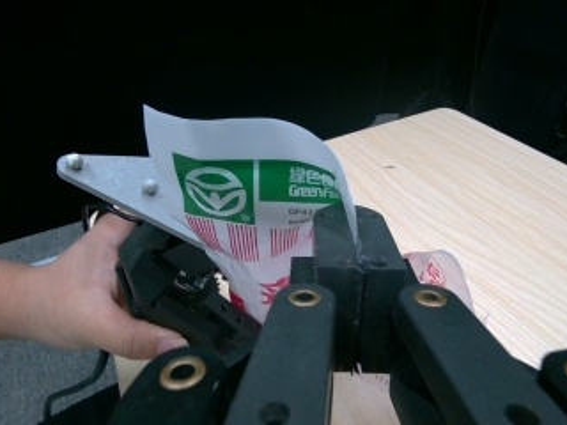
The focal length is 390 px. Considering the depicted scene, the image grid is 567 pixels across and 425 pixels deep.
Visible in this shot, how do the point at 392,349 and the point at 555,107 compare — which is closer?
the point at 392,349

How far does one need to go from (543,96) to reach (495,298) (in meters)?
1.336

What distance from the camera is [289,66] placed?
50.59 inches

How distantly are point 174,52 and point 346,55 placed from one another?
608mm

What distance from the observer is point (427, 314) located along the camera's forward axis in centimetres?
6.5

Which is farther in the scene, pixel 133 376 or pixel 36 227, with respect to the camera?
pixel 36 227

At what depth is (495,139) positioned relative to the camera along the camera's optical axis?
57.1cm

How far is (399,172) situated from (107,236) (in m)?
0.391

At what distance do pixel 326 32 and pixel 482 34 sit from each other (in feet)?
1.946

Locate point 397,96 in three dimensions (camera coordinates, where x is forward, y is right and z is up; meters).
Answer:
(1.613, 0.489, 0.497)

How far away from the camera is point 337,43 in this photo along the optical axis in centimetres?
133.1

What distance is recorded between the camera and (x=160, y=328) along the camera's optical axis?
0.665 ft

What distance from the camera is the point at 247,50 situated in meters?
1.194

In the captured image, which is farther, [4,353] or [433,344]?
[4,353]

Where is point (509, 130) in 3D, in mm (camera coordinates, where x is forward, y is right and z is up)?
(1451, 890, 325)

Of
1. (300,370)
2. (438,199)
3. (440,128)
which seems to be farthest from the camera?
(440,128)

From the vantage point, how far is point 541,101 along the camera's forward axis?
52.91 inches

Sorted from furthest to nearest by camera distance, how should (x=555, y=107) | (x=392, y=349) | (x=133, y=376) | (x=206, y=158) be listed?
(x=555, y=107), (x=133, y=376), (x=206, y=158), (x=392, y=349)

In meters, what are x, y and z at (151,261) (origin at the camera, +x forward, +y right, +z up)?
(0.196, -0.065, -0.024)

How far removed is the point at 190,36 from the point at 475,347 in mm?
1199

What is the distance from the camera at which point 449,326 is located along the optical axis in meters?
0.062

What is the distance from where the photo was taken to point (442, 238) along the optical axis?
1.351 ft

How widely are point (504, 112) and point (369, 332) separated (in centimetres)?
163.9
